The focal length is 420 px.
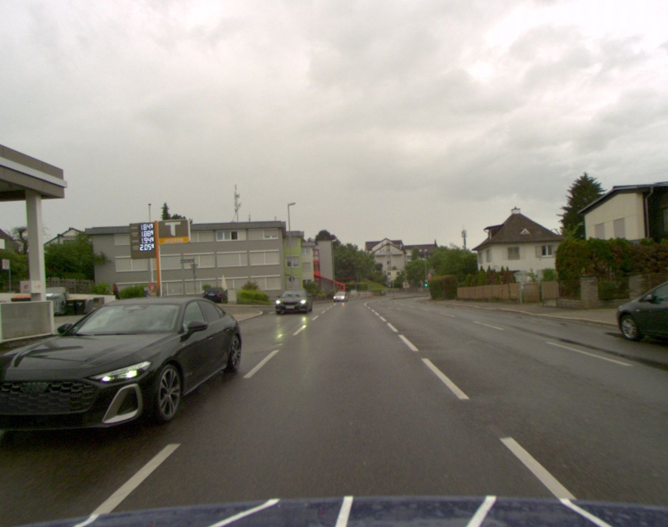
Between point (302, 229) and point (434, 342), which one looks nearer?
point (434, 342)

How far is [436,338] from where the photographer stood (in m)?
12.0

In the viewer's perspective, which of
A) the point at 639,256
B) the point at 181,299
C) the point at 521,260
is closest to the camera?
the point at 639,256

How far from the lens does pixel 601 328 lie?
12659 mm

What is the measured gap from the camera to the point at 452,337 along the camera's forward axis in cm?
1219

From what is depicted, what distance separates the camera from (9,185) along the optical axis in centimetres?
1136

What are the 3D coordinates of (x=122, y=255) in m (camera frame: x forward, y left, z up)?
(52.36, 25.68, 0.87)

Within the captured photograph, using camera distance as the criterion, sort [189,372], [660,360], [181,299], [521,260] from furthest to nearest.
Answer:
[521,260]
[181,299]
[660,360]
[189,372]

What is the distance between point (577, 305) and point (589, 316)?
3.27 meters

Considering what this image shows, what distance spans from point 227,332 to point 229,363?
1.88 feet

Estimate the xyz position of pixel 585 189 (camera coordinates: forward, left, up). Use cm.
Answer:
(6993, -4222, 1219)

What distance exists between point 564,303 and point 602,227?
16858 millimetres

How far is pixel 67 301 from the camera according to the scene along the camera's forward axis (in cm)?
2813

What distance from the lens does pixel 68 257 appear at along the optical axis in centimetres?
4758

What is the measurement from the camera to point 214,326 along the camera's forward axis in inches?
281

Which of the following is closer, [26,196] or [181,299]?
[26,196]

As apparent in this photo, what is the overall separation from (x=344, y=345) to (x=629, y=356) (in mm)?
6436

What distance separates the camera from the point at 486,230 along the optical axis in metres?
52.1

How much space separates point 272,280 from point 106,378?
50044 millimetres

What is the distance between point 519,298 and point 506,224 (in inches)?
1037

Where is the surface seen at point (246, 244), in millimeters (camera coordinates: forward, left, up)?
(53922, 11028, 2306)

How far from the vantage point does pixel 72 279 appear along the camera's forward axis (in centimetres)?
4443

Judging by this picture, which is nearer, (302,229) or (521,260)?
(521,260)
